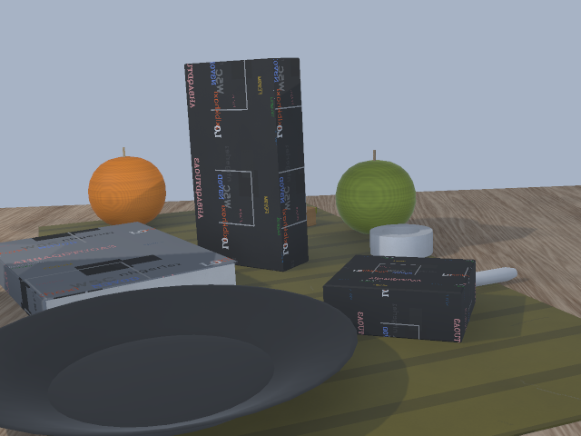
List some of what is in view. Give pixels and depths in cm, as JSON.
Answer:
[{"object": "box", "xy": [405, 296], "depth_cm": 41.4}, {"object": "plate", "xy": [166, 359], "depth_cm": 39.5}]

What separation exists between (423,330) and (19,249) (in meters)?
0.35

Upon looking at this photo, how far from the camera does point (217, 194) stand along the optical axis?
1.964 feet

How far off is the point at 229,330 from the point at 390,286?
0.10 meters

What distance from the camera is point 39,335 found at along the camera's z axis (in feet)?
1.34

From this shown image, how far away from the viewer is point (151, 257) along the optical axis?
54.8cm

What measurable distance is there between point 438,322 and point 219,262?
6.97 inches

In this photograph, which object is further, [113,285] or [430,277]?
[113,285]

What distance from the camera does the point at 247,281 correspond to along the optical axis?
55.4cm

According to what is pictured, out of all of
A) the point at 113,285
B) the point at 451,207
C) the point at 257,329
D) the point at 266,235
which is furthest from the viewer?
the point at 451,207

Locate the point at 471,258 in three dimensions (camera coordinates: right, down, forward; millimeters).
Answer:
(148, 33, 592)

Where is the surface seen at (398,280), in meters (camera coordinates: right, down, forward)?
(0.064, 0.037, 0.432)

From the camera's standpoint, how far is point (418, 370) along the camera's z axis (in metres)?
0.38

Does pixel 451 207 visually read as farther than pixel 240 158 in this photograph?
Yes

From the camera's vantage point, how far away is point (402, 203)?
658 millimetres

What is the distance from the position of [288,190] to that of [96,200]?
0.881 ft

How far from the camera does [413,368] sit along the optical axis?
0.38 meters

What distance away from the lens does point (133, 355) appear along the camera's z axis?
0.40 metres
